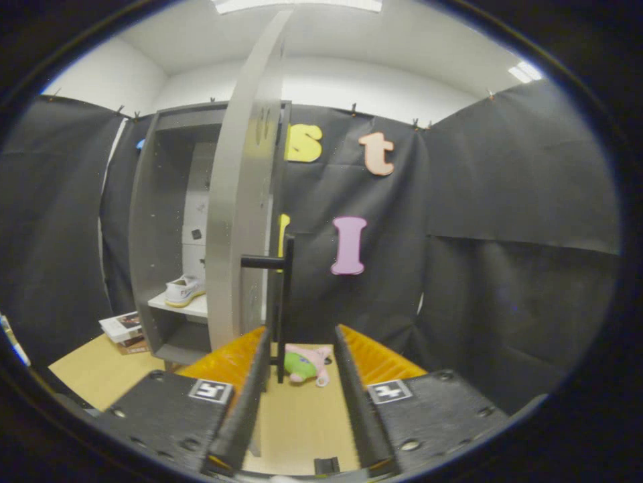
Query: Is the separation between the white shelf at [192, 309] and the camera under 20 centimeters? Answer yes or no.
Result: no
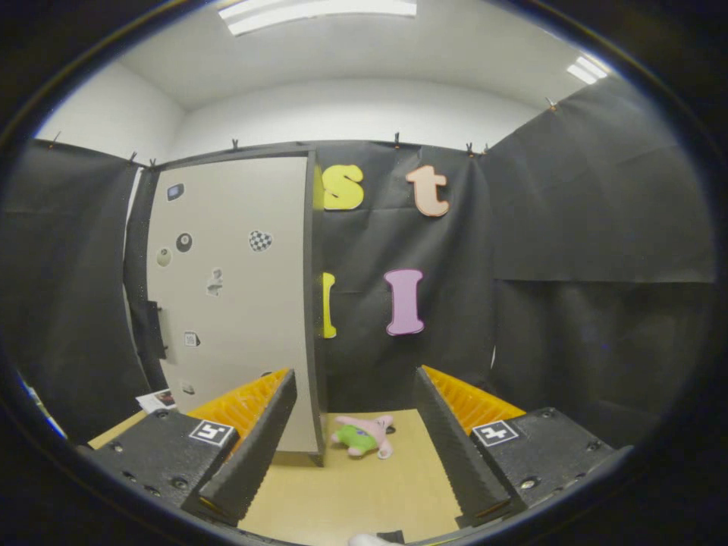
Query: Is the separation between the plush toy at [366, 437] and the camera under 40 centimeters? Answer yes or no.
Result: no
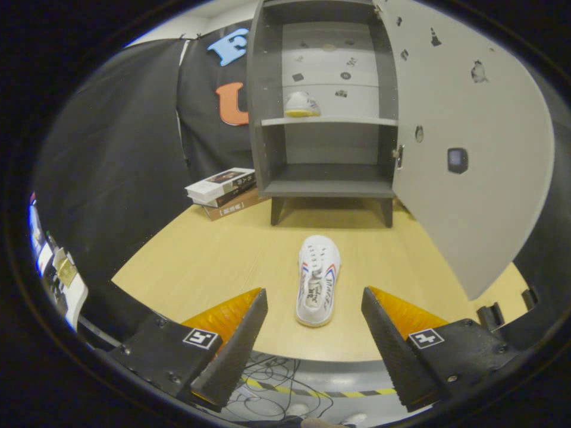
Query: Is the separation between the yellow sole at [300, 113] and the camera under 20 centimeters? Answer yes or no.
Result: no
